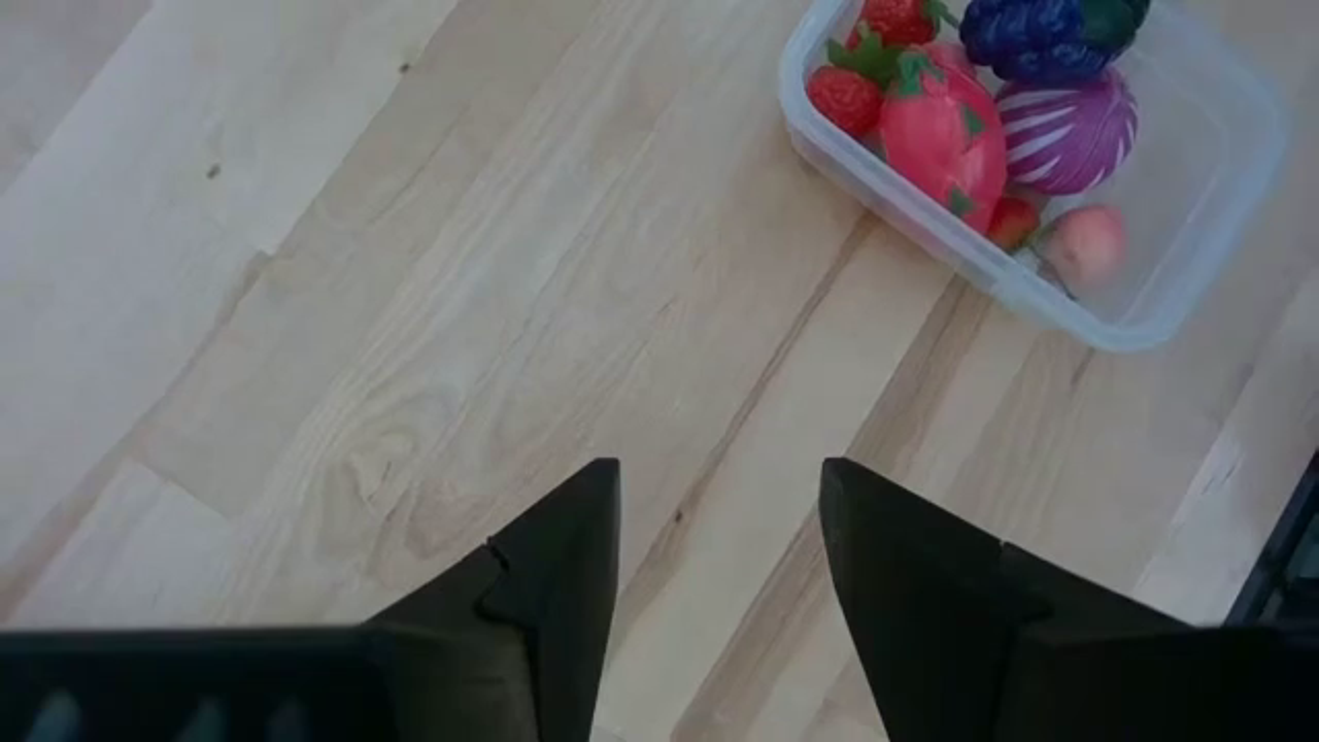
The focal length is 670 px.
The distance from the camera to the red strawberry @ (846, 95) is 25 cm.
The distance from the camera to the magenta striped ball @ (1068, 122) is 24 cm.
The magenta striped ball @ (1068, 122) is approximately 5 cm in width.
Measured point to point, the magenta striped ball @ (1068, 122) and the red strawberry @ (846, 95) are 8 cm apart.
